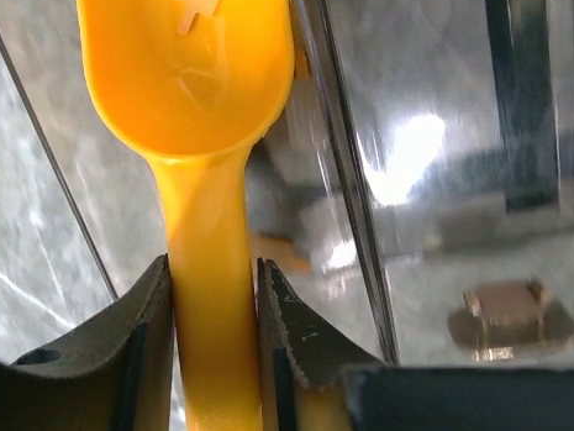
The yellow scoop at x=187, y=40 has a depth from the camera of 14 cm.
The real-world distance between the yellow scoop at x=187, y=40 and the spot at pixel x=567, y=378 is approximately 13 cm.
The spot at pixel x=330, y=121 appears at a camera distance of 18 cm.
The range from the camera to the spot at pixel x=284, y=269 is 21 cm.
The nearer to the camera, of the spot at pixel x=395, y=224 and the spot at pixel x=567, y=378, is the spot at pixel x=567, y=378.
